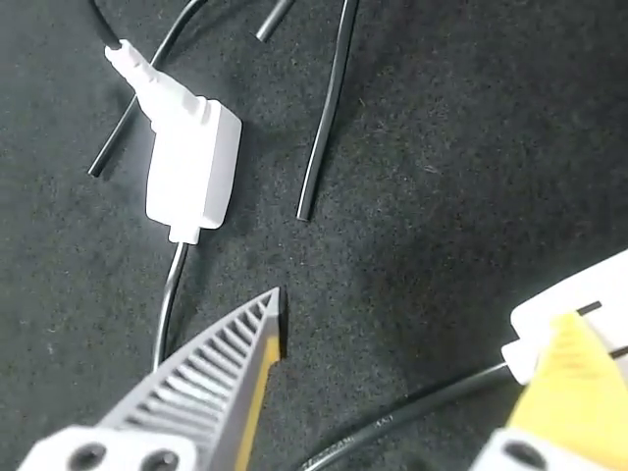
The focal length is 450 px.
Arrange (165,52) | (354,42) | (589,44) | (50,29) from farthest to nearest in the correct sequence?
1. (50,29)
2. (165,52)
3. (354,42)
4. (589,44)

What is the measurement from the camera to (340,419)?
164mm

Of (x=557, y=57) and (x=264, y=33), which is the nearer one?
(x=557, y=57)

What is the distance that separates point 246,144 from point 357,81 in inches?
2.09

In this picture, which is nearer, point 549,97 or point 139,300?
point 549,97

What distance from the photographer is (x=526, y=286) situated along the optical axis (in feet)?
0.471

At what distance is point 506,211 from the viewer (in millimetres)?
148

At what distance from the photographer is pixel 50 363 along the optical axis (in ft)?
0.753

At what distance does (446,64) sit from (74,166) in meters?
0.192

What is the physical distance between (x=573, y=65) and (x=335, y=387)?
0.136 m

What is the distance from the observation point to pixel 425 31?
0.542ft

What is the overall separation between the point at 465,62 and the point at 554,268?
7.6cm

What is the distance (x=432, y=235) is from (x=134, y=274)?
0.457ft

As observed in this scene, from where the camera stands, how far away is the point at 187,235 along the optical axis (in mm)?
191

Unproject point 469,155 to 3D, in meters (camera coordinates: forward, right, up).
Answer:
(0.154, 0.057, 0.026)

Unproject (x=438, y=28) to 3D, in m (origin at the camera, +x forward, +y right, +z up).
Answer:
(0.164, 0.049, 0.073)

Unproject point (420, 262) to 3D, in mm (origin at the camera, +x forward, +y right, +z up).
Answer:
(157, 41, -12)

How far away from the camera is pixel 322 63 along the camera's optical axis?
0.591ft

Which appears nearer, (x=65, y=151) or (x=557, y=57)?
(x=557, y=57)

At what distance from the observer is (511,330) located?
14.3 centimetres

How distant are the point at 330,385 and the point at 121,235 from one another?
125 mm

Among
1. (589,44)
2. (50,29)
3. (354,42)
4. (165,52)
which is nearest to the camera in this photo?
(589,44)

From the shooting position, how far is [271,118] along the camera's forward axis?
187mm
